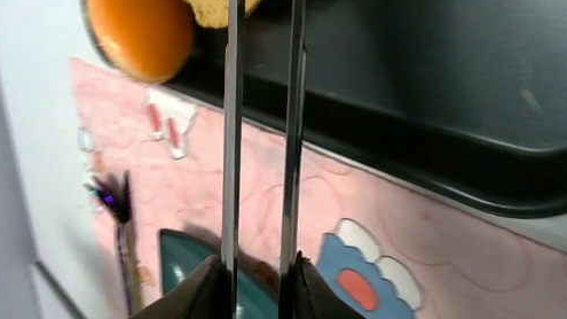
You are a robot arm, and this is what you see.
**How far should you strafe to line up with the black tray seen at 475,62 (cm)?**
7.5 right

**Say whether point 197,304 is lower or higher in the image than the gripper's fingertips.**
lower

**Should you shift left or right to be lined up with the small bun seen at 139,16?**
left

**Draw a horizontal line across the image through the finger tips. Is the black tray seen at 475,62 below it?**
no

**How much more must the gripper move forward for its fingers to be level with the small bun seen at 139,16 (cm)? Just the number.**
14.8

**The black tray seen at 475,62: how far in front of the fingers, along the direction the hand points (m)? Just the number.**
0.059

